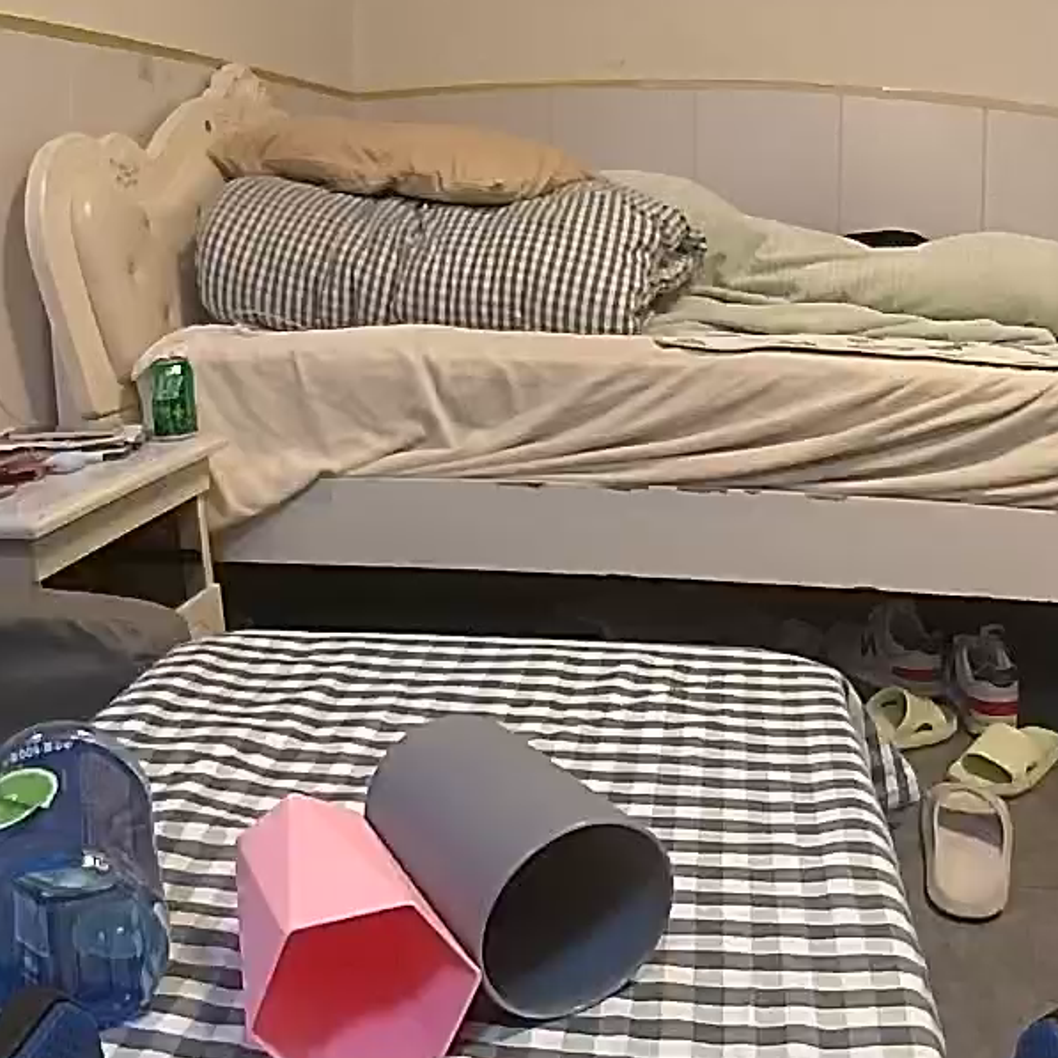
<question>If this image were a map with north pointing up, which of the smooth grey round cup @ x=539, y=828 or the pink cup @ x=362, y=987 would lie further north?</question>
<answer>the smooth grey round cup</answer>
<question>Going left to right through the image, is the pink cup @ x=362, y=987 the first of the smooth grey round cup @ x=539, y=828 and the pink cup @ x=362, y=987 you would count?</question>
<answer>yes</answer>
<question>If the robot collected items in top-down order as shown in the photo, which of the pink cup @ x=362, y=987 or the smooth grey round cup @ x=539, y=828 would be collected later?</question>
<answer>the pink cup</answer>
<question>Suppose the smooth grey round cup @ x=539, y=828 got nudged directly away from the pink cup @ x=362, y=987. Would it move to the right or left in the image?</question>
<answer>right</answer>
